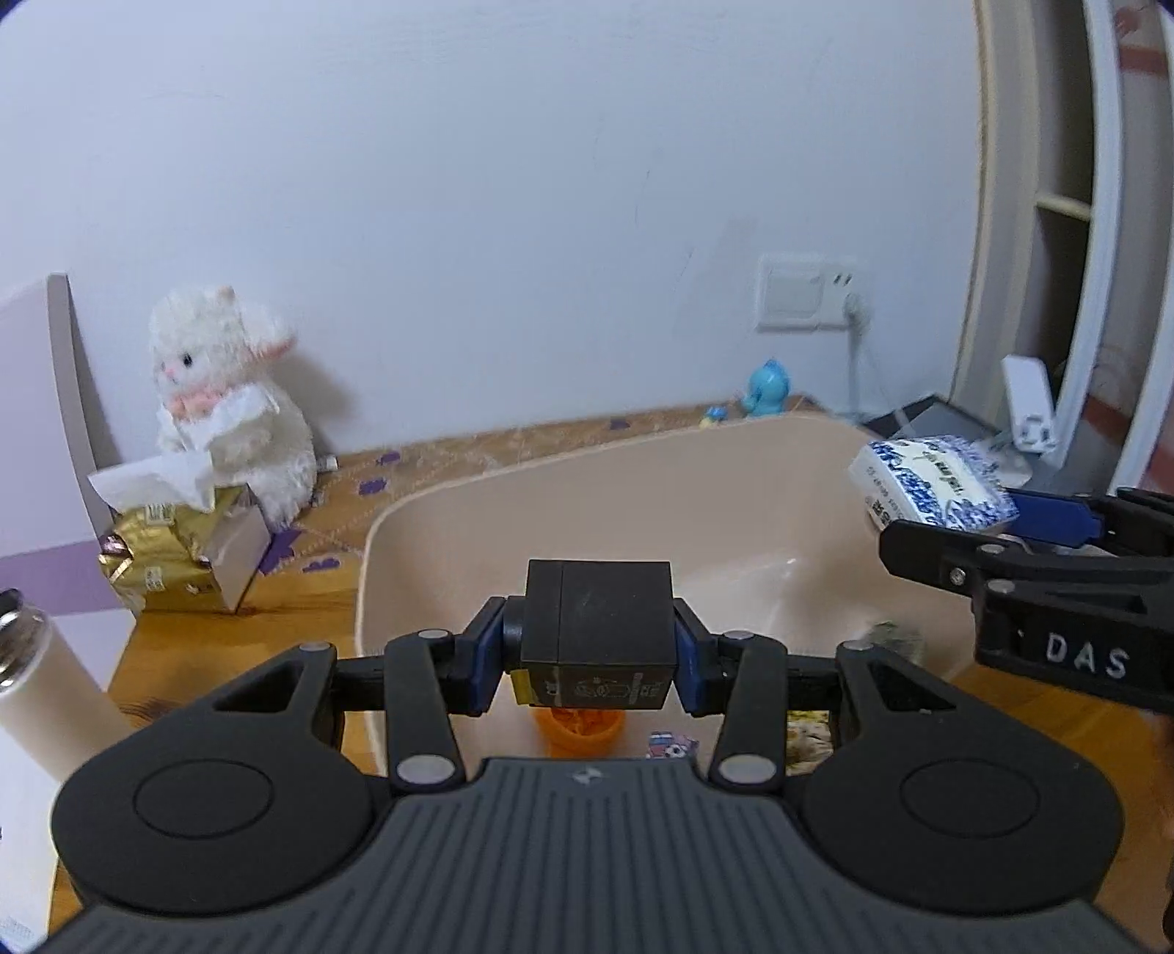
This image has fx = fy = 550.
Not the pixel distance, the real one: how far is the plush lamb located at x=213, y=346 from the beige bin located at x=756, y=514? Use millimetres. Roughly is fine. Reply in plain English.

Roughly 451 mm in a straight line.

Tell me the width of the black box in the real world. Use millimetres. Roughly is fine. Reply in plain English.

I'd put it at 35 mm.

How far is the plush lamb from me, looking through this camera? Use millimetres. Roughly is fine. Reply in plain English.

The camera is 372 mm from the plush lamb.

Which is the more faraway one, the wall socket or the black box? Reply in plain English.

the wall socket

